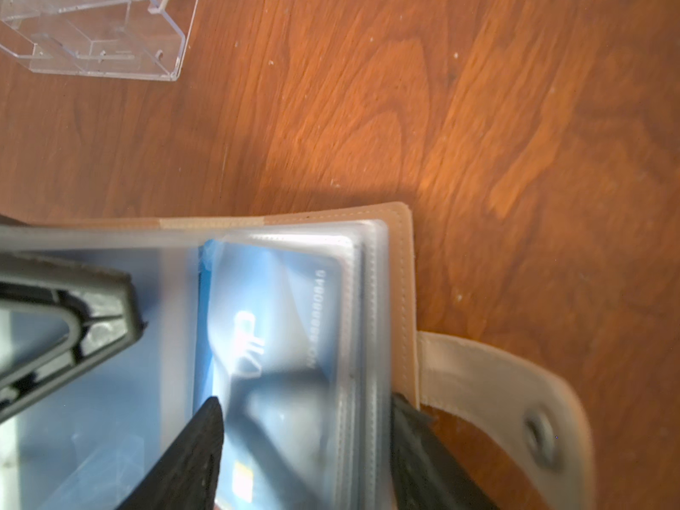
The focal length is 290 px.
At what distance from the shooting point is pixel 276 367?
9.2 cm

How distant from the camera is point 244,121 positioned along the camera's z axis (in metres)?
0.128

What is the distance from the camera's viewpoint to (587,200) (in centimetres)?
8.6

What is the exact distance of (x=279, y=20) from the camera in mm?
123

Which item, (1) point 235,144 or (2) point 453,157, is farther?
(1) point 235,144

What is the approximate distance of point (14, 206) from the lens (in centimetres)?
21.4

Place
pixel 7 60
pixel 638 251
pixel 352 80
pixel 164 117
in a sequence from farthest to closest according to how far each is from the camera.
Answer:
1. pixel 7 60
2. pixel 164 117
3. pixel 352 80
4. pixel 638 251

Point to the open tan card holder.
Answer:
(402,273)

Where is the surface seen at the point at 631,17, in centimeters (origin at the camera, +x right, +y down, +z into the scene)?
(7.6, -5.8, 8.4)

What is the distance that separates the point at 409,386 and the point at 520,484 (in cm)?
3.7

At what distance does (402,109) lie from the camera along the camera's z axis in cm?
10.3

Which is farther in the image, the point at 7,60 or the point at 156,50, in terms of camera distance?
the point at 7,60

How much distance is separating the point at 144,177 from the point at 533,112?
0.180m

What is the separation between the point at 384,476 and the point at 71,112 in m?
0.281

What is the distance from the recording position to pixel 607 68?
0.085 m

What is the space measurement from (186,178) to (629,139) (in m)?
0.165

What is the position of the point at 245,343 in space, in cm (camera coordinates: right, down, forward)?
(-3.3, 2.8, 9.5)

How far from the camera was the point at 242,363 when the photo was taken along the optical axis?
95mm
